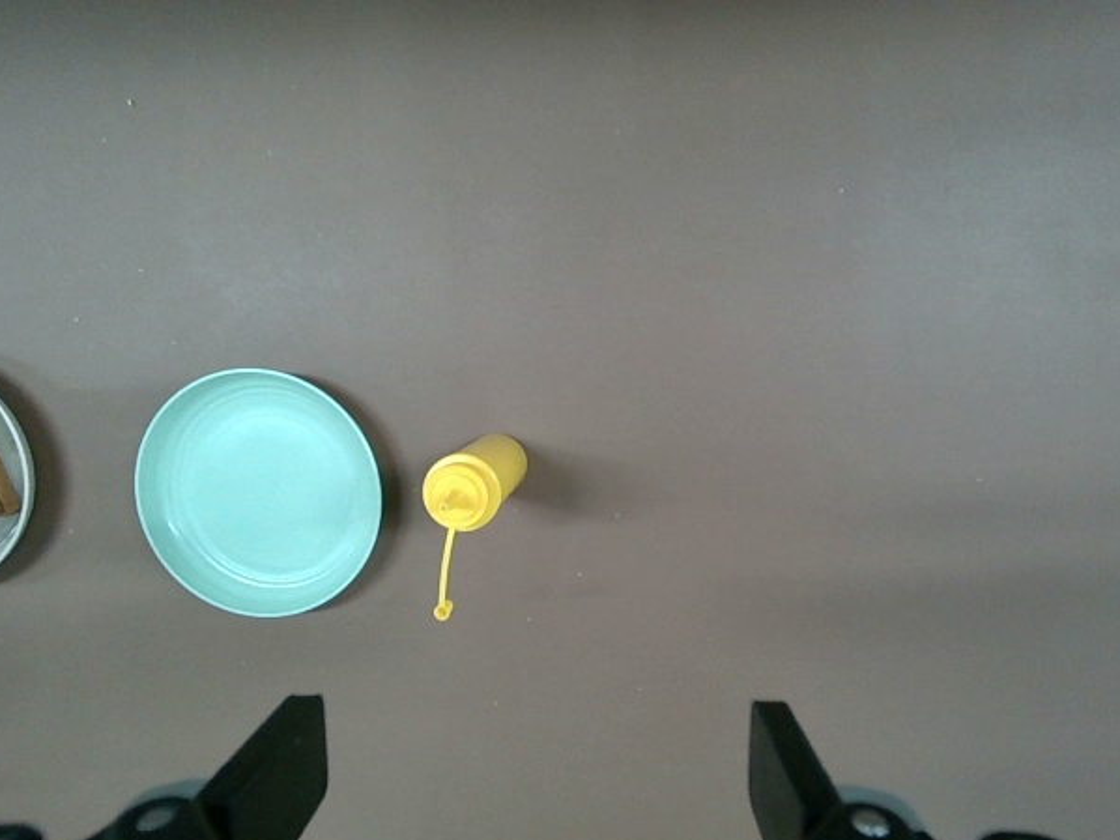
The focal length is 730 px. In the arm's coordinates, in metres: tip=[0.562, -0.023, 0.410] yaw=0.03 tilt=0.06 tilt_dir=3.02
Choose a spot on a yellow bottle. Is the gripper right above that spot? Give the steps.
Yellow bottle: pixel (479, 479)
Spot straight below the gripper: (603, 472)
Offset right in the image ≈ -0.069 m
Offset up in the image ≈ 0.016 m
Image right, in the arm's axes = (cos(yaw), sin(yaw)) = (cos(0.03), sin(0.03)) = (1.000, 0.030)
Image up, in the arm's axes = (-sin(yaw), cos(yaw)) = (-0.030, 1.000)
Move = offset right * image right + offset up * image up = -0.069 * (1.000, 0.030) + 0.016 * (-0.030, 1.000) = (-0.069, 0.014) m
Goal = tip + move = (0.562, -0.023) + (-0.069, 0.014) = (0.493, -0.009) m
Length of the move = sqrt((-0.069)^2 + 0.014^2) = 0.070 m
Lined up (within 0.02 m)? 0.070 >= 0.02, so no
